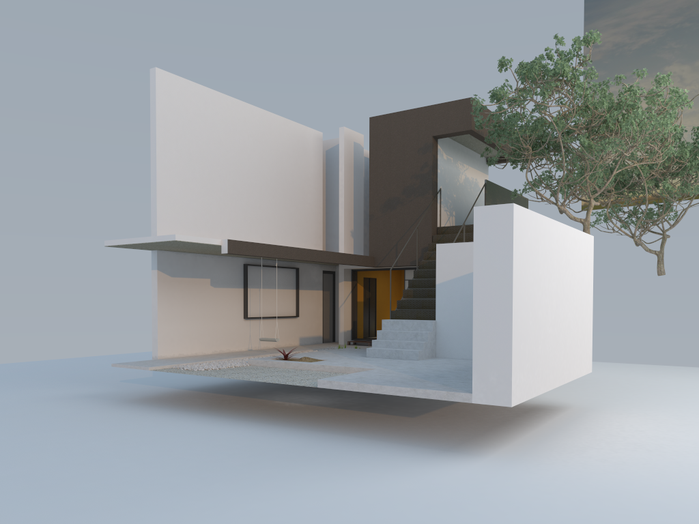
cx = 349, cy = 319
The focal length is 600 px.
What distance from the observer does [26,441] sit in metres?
7.98

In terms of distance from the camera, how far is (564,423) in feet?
30.3

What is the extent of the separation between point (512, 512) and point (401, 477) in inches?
53.5

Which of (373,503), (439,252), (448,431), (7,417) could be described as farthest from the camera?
(439,252)

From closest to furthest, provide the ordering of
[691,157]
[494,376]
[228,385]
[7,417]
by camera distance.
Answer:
[494,376]
[7,417]
[228,385]
[691,157]

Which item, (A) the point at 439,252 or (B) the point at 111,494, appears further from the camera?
(A) the point at 439,252

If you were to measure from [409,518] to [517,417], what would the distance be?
498 centimetres

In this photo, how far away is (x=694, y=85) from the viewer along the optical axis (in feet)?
69.7

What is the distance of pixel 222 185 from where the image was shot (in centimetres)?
1349

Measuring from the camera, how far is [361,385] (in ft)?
26.7

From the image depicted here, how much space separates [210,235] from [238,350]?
2.71m

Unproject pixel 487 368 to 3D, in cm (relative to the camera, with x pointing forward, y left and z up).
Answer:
(716, -163, -59)

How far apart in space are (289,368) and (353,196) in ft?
23.0

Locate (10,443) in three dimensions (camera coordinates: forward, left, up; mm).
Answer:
(7860, 4420, -1630)

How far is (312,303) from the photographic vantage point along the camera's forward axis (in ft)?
53.5

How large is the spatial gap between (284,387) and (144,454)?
5.83 metres

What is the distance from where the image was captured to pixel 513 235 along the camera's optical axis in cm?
695

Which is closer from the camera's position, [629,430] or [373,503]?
[373,503]

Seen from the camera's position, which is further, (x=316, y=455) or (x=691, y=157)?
(x=691, y=157)

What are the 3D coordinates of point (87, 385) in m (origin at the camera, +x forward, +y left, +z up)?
(13.33, 5.79, -1.47)

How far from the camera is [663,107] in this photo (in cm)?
1102

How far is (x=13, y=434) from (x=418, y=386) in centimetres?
564

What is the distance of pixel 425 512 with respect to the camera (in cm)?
533
